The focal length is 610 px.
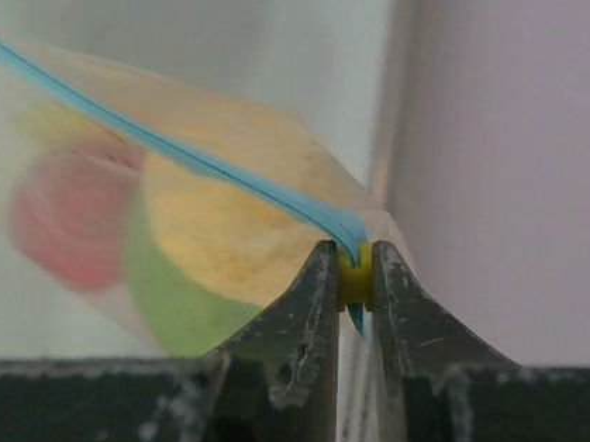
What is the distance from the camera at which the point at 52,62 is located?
41.8cm

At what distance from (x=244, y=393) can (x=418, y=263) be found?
56.2cm

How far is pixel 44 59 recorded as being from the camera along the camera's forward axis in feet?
1.363

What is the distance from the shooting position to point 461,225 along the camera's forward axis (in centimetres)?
54.0

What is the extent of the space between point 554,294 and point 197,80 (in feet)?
1.039

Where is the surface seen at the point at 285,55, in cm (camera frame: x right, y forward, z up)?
(-0.8, 50.5, 13.9)

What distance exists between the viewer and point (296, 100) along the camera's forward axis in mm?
510

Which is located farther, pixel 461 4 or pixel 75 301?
pixel 461 4

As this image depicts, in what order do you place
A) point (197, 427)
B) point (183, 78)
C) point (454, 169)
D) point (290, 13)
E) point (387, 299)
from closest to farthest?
point (197, 427)
point (387, 299)
point (183, 78)
point (290, 13)
point (454, 169)

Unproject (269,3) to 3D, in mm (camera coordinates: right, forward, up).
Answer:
(-21, 499, 181)

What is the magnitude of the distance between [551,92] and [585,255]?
0.454 ft

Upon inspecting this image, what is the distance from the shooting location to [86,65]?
429 millimetres

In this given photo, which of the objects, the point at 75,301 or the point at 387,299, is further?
the point at 75,301

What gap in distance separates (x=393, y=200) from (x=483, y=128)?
111 mm

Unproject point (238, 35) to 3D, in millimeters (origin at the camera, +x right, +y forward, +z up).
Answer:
(-44, 484, 149)

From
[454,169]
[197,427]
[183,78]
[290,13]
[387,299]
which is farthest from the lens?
[454,169]

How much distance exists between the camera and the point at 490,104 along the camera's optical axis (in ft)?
1.733

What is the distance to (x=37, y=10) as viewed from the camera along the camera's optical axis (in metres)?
0.414

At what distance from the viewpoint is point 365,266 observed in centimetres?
12.4

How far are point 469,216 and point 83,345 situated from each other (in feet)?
1.073

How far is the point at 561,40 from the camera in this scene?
471 millimetres

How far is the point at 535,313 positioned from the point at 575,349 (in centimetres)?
4.3
